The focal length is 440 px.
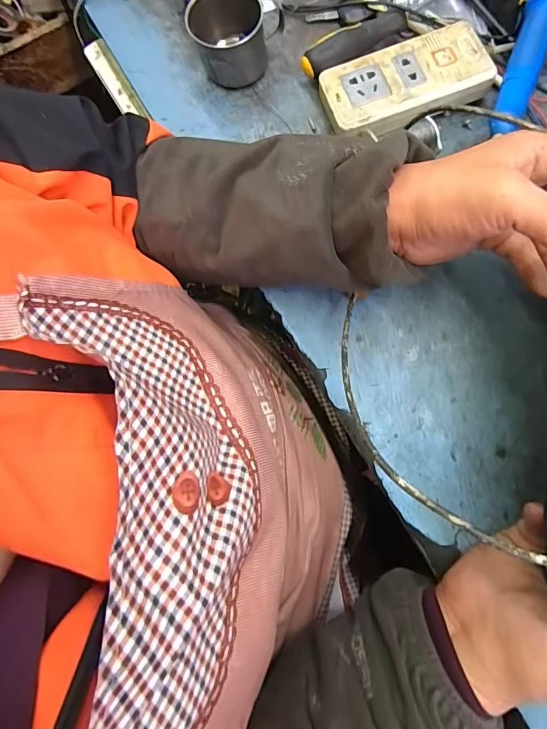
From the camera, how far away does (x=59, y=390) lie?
210 millimetres

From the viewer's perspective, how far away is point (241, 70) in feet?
1.224

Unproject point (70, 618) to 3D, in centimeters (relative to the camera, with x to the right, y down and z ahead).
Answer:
(-7.7, 9.2, 20.1)

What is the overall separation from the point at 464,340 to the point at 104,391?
0.282 meters

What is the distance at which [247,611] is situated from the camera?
0.267m

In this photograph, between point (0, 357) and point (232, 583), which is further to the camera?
point (232, 583)

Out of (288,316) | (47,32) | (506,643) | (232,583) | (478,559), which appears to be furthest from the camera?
(47,32)

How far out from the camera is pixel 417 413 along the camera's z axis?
1.203ft

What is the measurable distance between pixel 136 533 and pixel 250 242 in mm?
184

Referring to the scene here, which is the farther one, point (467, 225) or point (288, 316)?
point (288, 316)

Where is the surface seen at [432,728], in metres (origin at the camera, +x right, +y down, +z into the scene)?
(0.094, 0.198, 0.301)

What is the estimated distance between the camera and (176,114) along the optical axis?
0.408m

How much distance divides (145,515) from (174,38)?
0.461 meters

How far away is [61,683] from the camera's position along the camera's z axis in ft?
0.625

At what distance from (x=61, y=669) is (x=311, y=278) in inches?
9.13

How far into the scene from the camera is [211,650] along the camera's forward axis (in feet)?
0.796

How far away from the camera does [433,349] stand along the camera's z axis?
369mm

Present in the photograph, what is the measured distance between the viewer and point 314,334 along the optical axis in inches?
14.84

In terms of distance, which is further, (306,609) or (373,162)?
(306,609)

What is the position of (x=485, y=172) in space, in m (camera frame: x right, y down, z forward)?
(0.119, -0.110, 0.222)

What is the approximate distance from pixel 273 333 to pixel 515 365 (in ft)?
0.873

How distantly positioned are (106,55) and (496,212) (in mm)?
460

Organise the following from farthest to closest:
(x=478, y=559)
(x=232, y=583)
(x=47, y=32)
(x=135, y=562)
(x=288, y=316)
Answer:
(x=47, y=32), (x=288, y=316), (x=478, y=559), (x=232, y=583), (x=135, y=562)
